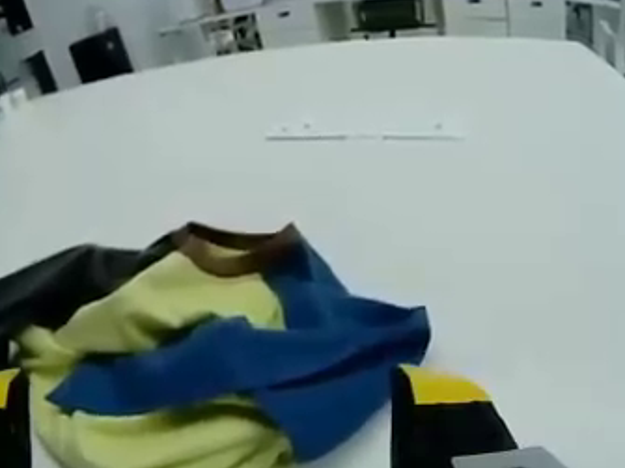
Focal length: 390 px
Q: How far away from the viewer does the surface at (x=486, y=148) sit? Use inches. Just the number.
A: 18.4
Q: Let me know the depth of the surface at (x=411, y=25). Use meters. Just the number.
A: 2.909
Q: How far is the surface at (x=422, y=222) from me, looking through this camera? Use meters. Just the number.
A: 0.378
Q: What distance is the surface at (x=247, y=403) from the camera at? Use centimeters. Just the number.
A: 20.4
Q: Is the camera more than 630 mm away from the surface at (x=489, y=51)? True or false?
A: True.
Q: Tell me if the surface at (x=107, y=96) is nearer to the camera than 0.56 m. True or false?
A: False.
